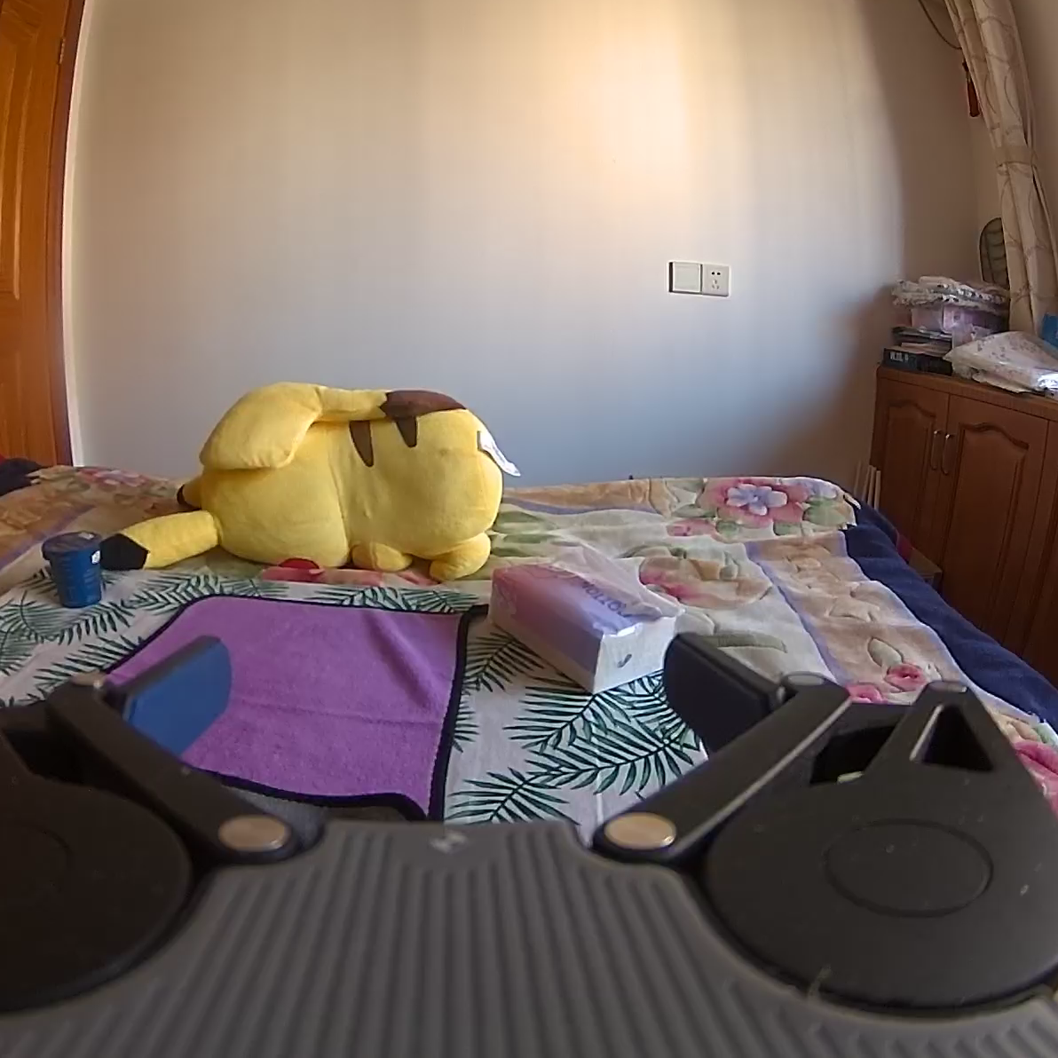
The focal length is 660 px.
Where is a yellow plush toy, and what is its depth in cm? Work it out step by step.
Position in the image: (375, 478)
Opposite edges: (307, 558), (312, 385)
Span in the image = √((312 - 307)² + (558 - 385)²) = 173 px
Physical span ≈ 21.2 cm
Distance = focal length · physical span / span in the image = 660 · 21.2 / 173 = 80.9 cm
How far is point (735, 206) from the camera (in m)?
1.56
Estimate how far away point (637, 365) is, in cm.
169.4
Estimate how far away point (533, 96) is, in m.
1.54
